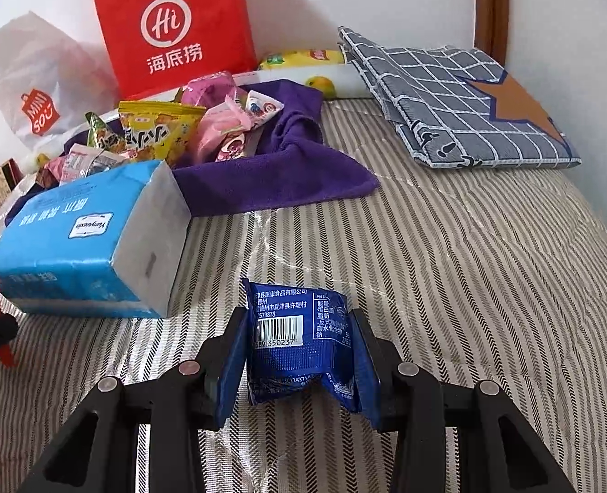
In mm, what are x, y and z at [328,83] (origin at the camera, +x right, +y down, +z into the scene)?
(32, -208, 315)

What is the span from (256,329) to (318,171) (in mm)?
120

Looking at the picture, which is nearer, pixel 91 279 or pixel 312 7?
pixel 91 279

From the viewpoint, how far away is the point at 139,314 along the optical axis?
131 millimetres

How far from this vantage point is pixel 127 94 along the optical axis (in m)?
0.344

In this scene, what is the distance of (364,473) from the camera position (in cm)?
8.3

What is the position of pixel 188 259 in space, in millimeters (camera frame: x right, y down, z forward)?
(-74, 8, 168)

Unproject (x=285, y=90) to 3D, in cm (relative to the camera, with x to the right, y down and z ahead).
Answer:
(-2.0, -18.4, 29.4)

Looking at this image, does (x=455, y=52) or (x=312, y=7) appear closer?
(x=455, y=52)

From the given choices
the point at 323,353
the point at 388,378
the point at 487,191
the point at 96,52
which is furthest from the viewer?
the point at 96,52

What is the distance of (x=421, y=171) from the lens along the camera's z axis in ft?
0.706

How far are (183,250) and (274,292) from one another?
0.307 feet

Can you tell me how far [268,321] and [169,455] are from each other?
0.065 m

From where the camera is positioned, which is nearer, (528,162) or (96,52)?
(528,162)

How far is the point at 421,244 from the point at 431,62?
0.331 metres

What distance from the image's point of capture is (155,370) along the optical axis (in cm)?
11.6

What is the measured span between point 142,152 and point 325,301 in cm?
17.7

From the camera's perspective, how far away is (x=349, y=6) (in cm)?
36.1

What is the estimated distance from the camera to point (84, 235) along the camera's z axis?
105mm

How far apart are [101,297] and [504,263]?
23.6cm

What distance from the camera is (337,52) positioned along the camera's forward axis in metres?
0.386

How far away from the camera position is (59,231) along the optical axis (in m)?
0.108

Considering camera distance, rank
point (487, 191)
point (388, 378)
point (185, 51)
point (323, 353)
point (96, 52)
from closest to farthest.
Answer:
1. point (388, 378)
2. point (323, 353)
3. point (487, 191)
4. point (185, 51)
5. point (96, 52)
